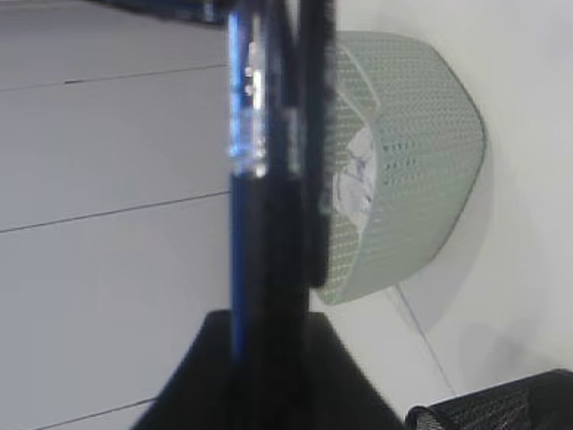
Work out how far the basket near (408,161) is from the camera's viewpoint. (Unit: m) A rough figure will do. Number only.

0.5

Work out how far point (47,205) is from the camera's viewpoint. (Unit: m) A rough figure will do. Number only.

1.4

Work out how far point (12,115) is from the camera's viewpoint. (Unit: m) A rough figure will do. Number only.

1.5

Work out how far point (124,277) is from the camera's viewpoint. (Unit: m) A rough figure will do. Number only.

1.3

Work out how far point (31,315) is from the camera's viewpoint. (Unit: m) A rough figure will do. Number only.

1.2

